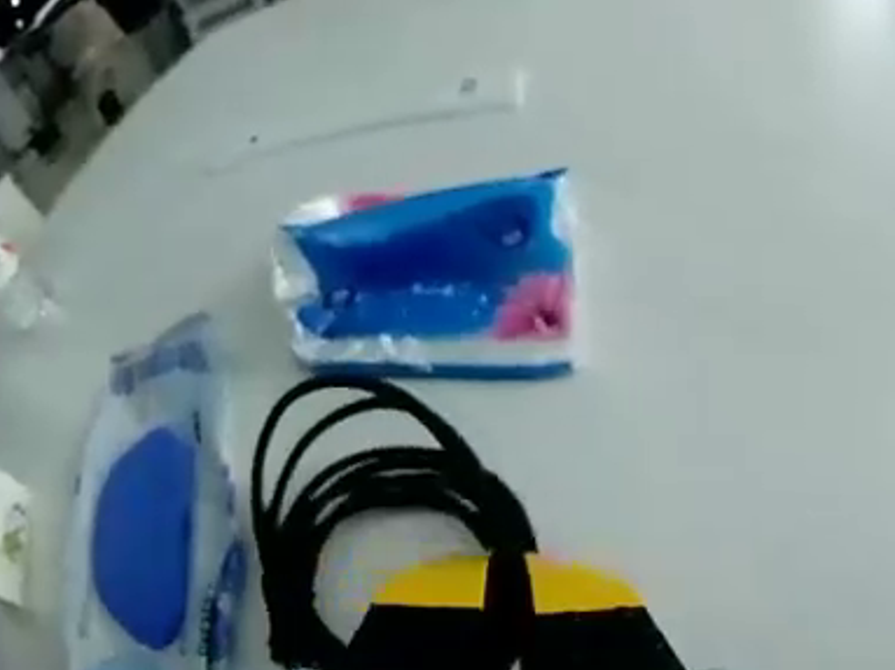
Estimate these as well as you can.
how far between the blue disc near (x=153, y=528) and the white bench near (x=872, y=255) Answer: 35.8 centimetres
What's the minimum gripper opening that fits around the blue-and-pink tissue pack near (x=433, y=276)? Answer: 7.4 centimetres
